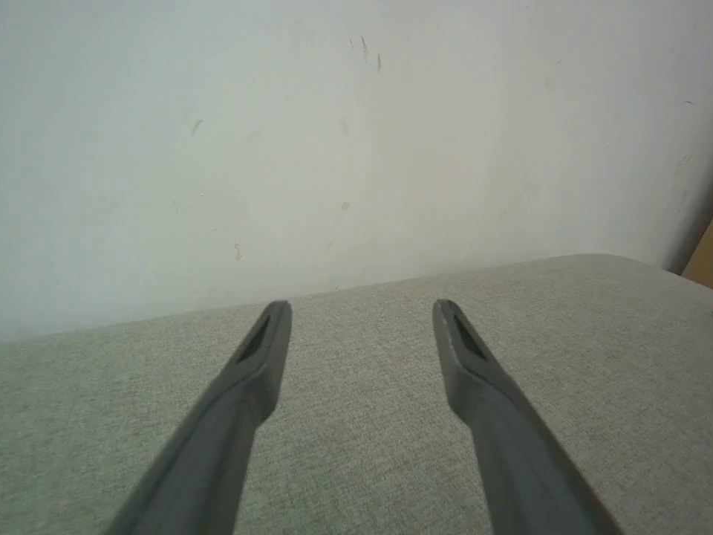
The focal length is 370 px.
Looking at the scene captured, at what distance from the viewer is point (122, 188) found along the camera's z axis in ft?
1.104

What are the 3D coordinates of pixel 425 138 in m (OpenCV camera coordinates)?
(0.084, -0.159, 0.443)

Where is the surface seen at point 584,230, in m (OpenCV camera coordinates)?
(0.437, -0.070, 0.678)

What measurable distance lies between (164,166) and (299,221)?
144 mm

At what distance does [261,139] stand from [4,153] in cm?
20.5

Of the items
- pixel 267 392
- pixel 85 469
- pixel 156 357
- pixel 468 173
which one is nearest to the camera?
pixel 267 392

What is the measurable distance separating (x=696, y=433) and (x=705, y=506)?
49 mm

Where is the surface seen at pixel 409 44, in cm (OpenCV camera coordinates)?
(5.6, -24.1, 38.2)

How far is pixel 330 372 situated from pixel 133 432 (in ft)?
0.342

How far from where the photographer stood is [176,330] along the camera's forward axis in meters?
0.273

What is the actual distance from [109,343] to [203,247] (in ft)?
0.506

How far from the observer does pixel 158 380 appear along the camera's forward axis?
0.720 feet

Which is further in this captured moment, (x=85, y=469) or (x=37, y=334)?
(x=37, y=334)

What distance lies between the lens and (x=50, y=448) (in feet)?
0.573

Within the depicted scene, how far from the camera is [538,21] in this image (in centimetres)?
43.4

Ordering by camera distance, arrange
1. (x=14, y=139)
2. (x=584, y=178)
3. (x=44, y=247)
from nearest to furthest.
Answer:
(x=14, y=139) → (x=44, y=247) → (x=584, y=178)

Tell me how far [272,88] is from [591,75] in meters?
0.474

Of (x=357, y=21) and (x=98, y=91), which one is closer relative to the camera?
(x=98, y=91)

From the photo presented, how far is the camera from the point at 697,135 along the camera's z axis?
712 millimetres

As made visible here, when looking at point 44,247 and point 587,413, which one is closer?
point 587,413

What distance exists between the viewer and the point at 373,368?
0.230 meters

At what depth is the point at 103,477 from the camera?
0.529ft

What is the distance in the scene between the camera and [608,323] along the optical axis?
285 millimetres
